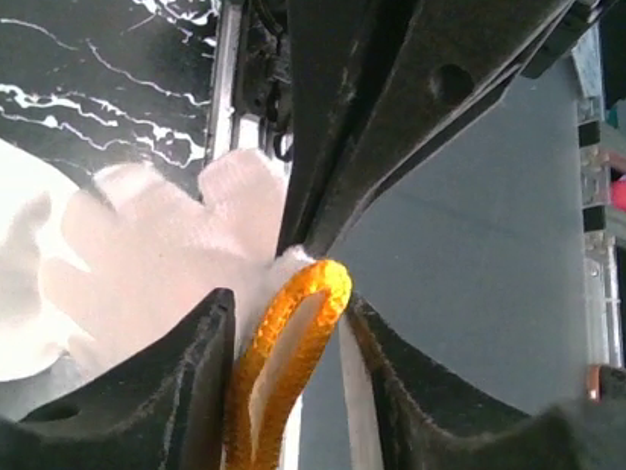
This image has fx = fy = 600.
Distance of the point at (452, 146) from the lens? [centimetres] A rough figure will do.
58 cm

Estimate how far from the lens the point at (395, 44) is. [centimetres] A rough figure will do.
11 cm

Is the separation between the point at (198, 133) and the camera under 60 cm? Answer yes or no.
yes

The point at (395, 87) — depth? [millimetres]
115 mm

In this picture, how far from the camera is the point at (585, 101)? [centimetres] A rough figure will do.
79 cm

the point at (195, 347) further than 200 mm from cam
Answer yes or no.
no

